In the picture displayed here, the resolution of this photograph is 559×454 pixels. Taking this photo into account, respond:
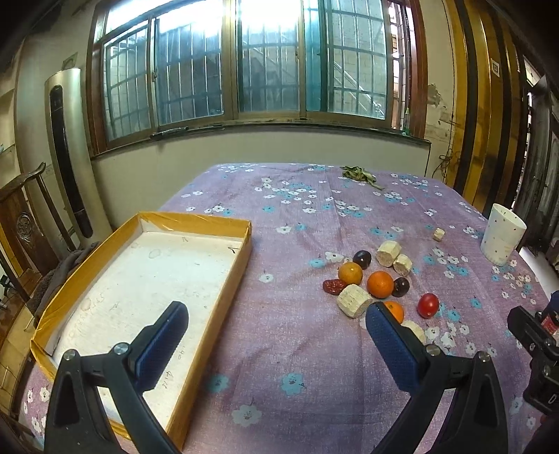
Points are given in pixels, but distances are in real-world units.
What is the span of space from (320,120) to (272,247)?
4.061 ft

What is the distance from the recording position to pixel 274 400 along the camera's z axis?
0.151 meters

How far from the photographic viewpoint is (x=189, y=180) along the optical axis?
1.426m

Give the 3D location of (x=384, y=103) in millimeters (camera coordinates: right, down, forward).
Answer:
(768, -970, 1153)

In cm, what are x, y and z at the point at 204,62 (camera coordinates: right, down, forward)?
(-53.0, -132.5, 112.2)

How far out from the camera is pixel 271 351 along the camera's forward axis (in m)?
0.193

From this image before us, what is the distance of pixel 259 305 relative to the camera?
0.797ft

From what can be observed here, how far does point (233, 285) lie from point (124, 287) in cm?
16.8

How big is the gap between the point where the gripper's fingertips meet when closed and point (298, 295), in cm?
13.1

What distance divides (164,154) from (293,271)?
1481mm

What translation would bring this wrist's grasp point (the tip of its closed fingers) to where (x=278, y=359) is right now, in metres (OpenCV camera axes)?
(0.003, 0.080, 0.055)

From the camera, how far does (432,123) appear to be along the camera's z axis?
1018 mm

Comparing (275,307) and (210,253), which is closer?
(275,307)

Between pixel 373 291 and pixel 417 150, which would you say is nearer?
pixel 373 291

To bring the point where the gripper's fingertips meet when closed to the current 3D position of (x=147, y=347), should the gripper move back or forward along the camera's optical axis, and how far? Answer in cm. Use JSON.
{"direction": "back", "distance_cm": 6.5}

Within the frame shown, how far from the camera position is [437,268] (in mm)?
276

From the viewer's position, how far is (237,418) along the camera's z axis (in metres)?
0.134

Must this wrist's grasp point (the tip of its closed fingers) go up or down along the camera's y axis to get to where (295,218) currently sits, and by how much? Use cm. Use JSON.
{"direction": "up", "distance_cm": 7.6}

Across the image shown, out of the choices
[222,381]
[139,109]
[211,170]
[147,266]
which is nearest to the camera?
[222,381]

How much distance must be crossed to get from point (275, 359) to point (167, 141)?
1560mm

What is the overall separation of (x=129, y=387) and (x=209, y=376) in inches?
5.86

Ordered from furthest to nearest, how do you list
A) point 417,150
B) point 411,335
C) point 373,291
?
1. point 417,150
2. point 373,291
3. point 411,335

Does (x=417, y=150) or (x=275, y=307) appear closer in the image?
(x=275, y=307)

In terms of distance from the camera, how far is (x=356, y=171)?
1.953ft

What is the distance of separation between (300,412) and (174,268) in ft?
0.822

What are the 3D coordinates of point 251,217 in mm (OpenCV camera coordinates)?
(-48, -46, 416)

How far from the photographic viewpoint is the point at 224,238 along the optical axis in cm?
34.6
